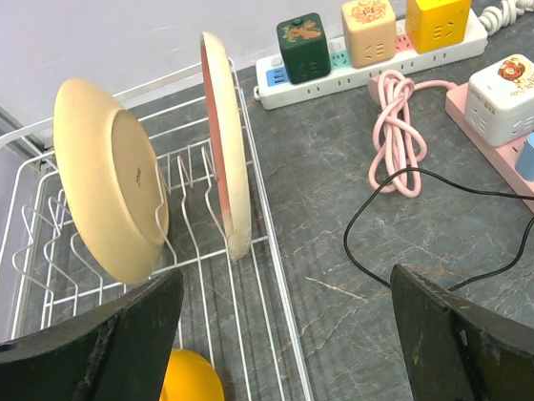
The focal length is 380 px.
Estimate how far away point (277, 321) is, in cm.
37.7
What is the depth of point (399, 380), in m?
0.327
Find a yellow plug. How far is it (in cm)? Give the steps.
Position in the image: (435, 24)
Edge pixels: (405, 26), (465, 26)
Apparent size = 465 - 405 = 60 px
True size ~ 7.1 cm
Depth = focal length * true size / apparent size = 380 * 7.1 / 60 = 45.0 cm
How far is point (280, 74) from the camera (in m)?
0.507
